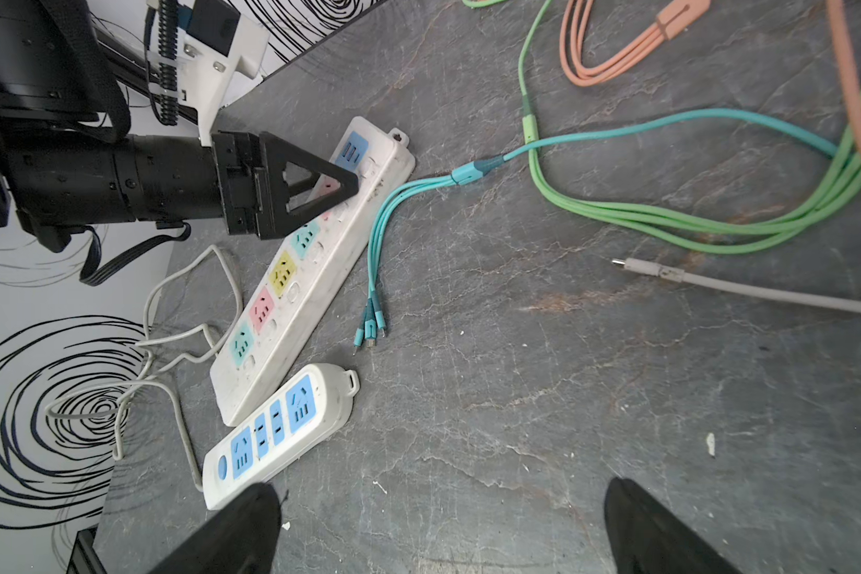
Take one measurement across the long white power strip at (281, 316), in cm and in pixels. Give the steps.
Physical size ≈ 30.6 cm
Edge pixels: (222, 419), (390, 130)
Size in pixels = √((390 − 222)² + (419 − 130)²) = 334 px
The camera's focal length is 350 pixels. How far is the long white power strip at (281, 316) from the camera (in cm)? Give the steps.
Distance = focal length × physical size ÷ size in pixels = 350 × 30.6 ÷ 334 = 32.1 cm
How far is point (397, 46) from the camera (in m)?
0.36
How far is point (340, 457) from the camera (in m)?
0.29
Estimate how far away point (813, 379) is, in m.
0.14
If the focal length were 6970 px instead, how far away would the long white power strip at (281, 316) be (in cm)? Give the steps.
Distance = focal length × physical size ÷ size in pixels = 6970 × 30.6 ÷ 334 = 638.6 cm
